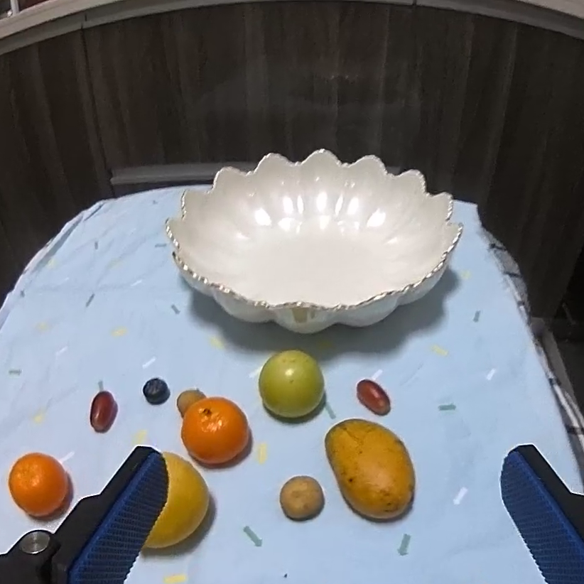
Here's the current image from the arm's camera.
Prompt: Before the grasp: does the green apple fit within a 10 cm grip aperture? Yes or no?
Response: yes

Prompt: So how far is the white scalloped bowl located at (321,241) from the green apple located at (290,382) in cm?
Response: Close to 23.3 cm.

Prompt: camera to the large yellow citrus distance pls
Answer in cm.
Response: I'd say 23.1 cm.

